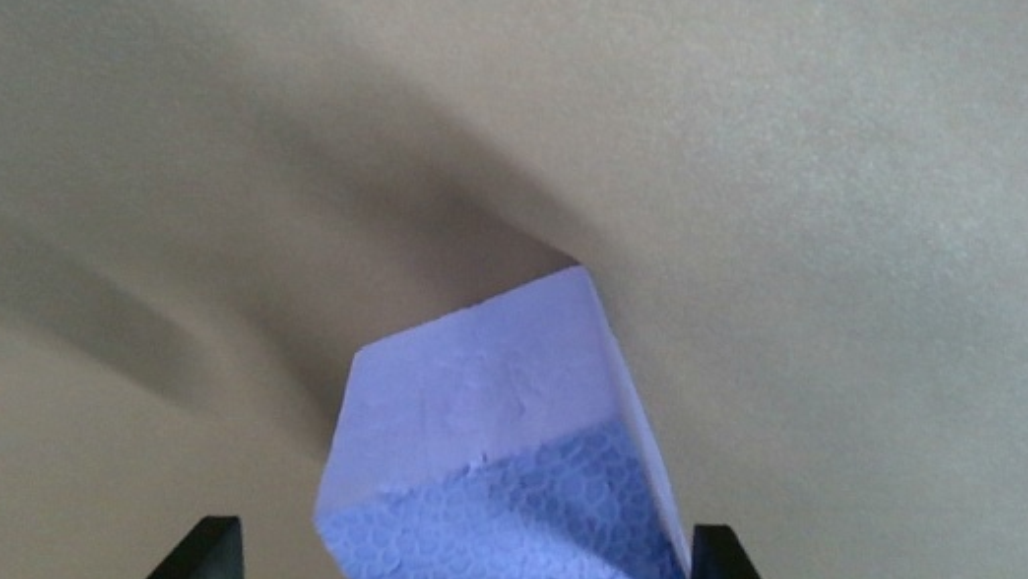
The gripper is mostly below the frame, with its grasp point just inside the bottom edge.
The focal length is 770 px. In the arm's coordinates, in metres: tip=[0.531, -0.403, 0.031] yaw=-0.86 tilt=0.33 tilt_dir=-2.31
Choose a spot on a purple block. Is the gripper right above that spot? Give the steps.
Purple block: pixel (499, 514)
Going straight down, the gripper lands at: (468, 560)
Error right in the picture ~ 0.007 m
Error up in the picture ~ 0.031 m
Picture right, in the arm's axes = (cos(yaw), sin(yaw)) = (cos(-0.86), sin(-0.86)) = (0.652, -0.758)
Picture up, in the arm's axes = (-sin(yaw), cos(yaw)) = (0.758, 0.652)
Move = error right * picture right + error up * picture up = 0.007 * (0.652, -0.758) + 0.031 * (0.758, 0.652) = (0.028, 0.015) m
New position = tip + move = (0.531, -0.403) + (0.028, 0.015) = (0.559, -0.388) m
Length of the move = sqrt(0.028**2 + 0.015**2) = 0.032 m
Lined up (within 0.02 m)? 0.032 >= 0.02, so no
